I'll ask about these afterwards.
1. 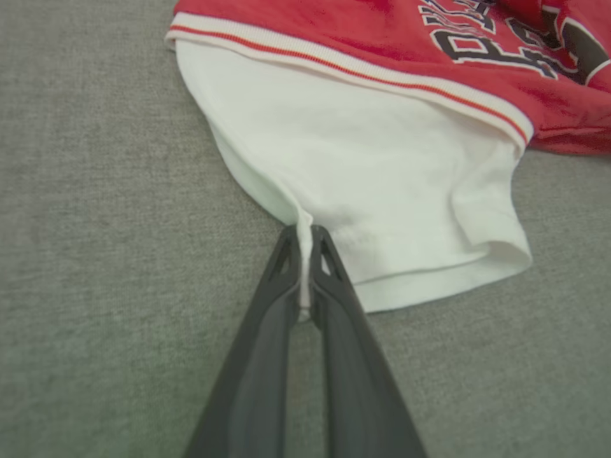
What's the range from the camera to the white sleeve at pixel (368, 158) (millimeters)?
121 mm.
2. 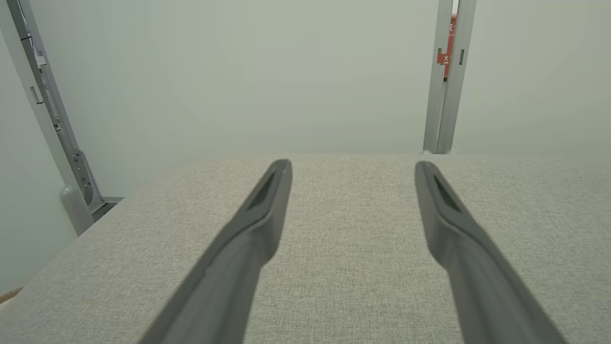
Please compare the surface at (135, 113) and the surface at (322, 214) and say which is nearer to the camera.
The surface at (322, 214).
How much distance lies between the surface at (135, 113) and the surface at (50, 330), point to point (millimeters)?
706 mm.
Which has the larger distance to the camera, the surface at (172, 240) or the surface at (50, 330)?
The surface at (172, 240).
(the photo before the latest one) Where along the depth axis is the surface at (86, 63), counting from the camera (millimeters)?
112 mm.
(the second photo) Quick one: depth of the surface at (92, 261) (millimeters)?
341 mm.
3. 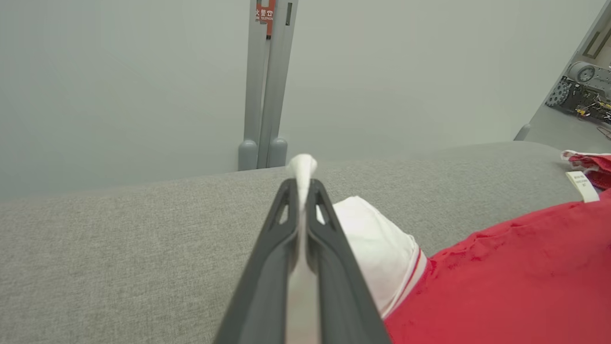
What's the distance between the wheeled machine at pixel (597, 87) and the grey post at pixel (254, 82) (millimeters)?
2745 mm.
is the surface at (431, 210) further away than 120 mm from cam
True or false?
True.
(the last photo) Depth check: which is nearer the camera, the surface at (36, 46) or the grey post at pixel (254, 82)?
The surface at (36, 46).
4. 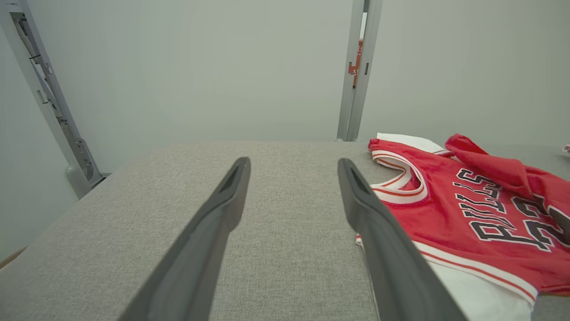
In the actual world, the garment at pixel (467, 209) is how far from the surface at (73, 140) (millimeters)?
1179 mm.
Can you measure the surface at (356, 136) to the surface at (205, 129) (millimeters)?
550 mm.
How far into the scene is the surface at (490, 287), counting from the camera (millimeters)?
183 mm.
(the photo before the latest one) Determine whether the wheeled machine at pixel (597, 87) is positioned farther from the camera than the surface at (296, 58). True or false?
True.
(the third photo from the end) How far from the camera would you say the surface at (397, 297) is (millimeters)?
253 mm.
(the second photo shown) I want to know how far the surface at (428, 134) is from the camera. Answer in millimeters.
768 mm.
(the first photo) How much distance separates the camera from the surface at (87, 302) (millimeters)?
81 mm.
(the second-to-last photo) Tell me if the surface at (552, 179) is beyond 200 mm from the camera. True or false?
True.
